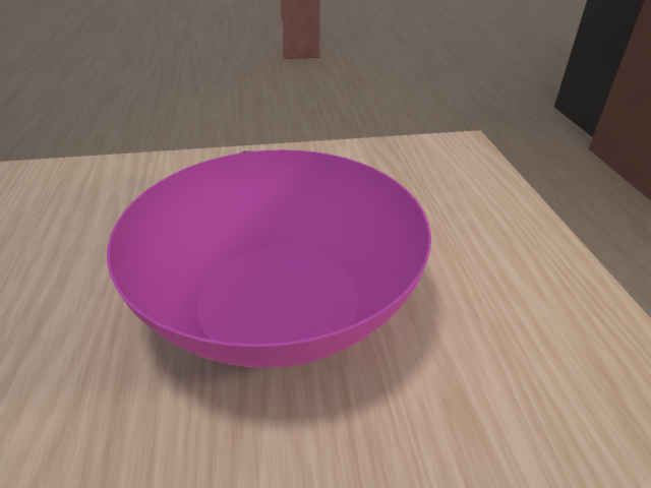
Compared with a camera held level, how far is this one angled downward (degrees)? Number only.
39

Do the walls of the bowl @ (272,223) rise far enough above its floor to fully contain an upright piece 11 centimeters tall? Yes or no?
no

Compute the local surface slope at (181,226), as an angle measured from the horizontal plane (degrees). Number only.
57

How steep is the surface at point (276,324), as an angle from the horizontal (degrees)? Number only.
0

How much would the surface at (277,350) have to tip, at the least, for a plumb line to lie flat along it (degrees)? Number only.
8

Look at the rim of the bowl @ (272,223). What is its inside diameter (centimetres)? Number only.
17

